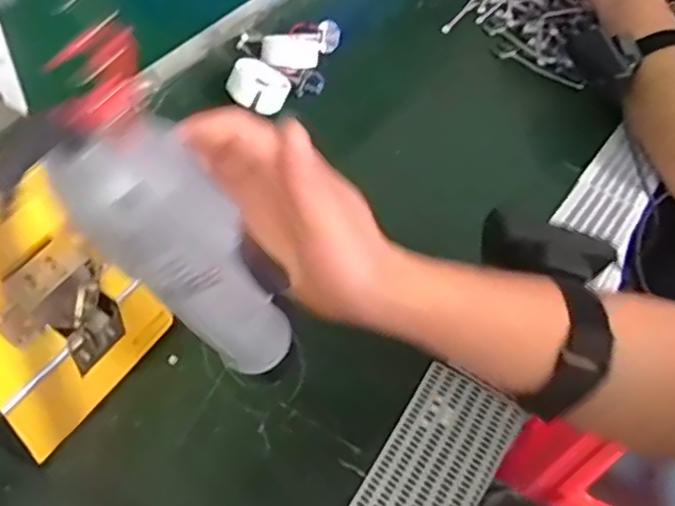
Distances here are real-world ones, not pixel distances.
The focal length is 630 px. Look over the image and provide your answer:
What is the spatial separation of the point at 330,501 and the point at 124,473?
122 millimetres

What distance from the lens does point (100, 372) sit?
0.387 metres

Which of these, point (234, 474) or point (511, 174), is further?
point (511, 174)

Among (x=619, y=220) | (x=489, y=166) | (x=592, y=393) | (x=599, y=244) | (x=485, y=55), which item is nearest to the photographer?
(x=592, y=393)

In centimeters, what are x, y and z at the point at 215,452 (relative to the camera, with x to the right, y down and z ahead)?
(-7.5, 12.0, 38.2)

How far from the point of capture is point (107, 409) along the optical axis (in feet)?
1.270

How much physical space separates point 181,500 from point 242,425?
0.057m

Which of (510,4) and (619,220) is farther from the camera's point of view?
(510,4)

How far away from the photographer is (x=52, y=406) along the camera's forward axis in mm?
367

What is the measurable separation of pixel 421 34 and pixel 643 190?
27.4cm

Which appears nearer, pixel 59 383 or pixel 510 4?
pixel 59 383

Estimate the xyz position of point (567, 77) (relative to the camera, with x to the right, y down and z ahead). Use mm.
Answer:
(224, -175, 655)

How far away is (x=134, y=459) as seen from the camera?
37.4 centimetres

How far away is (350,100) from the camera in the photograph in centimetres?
62.6

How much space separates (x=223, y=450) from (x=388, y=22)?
1.639ft

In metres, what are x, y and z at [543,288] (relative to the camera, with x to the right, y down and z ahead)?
(0.109, 0.018, 0.360)

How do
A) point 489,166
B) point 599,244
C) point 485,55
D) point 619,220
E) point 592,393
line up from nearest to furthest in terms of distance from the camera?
point 592,393 < point 599,244 < point 619,220 < point 489,166 < point 485,55

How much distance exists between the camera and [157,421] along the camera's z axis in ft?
1.274

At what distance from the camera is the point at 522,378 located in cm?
34.9

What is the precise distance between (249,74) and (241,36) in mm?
81

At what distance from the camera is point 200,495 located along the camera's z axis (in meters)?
0.366

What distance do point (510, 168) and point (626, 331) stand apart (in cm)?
27.8

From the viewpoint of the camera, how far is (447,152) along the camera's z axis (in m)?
0.614
